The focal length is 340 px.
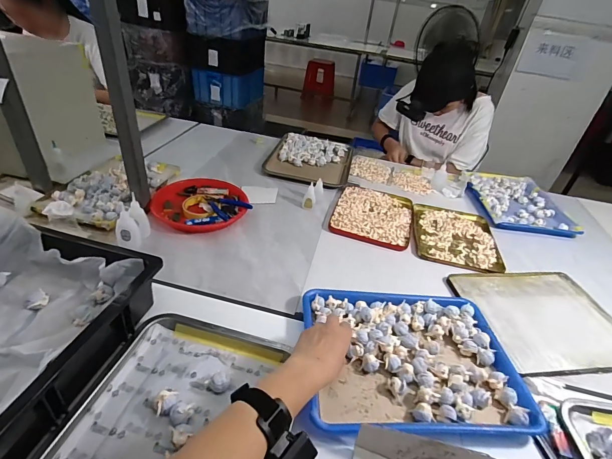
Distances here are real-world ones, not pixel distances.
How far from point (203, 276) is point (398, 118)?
1.054m

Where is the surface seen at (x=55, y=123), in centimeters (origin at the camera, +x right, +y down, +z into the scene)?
(-76.4, -32.5, 103.8)

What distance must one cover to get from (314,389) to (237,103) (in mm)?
2506

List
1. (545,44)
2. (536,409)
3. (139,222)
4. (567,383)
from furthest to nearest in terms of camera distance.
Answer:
(545,44), (139,222), (567,383), (536,409)

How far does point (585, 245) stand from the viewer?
33.98 inches

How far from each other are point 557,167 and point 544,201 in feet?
3.513

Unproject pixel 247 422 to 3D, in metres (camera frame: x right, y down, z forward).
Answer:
(-0.057, 0.187, 0.331)

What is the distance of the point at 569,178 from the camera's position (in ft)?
6.654

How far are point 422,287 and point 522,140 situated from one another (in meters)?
1.646

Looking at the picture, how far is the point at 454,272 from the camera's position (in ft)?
2.402

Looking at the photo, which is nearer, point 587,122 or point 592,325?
point 592,325

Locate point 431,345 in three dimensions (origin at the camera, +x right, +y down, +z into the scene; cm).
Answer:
(20.6, 18.9, 55.6)

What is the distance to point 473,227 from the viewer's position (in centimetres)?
88.0

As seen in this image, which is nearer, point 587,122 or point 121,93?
point 121,93

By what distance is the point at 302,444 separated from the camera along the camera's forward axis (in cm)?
36.4

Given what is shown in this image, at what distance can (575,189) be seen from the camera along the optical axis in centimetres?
219.0

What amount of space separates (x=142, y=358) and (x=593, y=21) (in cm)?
213.7

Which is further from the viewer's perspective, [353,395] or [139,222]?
[139,222]

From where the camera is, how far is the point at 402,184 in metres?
1.055

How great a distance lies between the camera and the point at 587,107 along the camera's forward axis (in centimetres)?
166.0

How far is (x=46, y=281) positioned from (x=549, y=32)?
7.140 feet

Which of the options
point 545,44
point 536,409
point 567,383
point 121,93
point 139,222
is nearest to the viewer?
point 536,409

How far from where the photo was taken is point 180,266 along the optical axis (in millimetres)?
671
